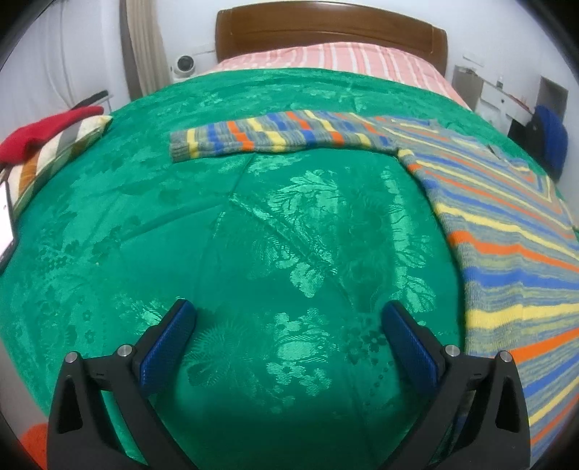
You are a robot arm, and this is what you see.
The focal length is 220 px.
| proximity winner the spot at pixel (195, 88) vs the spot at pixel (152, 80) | spot at pixel (195, 88) |
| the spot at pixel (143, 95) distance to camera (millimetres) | 1516 |
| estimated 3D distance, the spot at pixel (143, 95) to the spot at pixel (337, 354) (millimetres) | 2507 |
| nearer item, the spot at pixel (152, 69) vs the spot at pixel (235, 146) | spot at pixel (235, 146) |
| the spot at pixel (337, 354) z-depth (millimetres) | 82 |
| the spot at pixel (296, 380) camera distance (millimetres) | 75 |
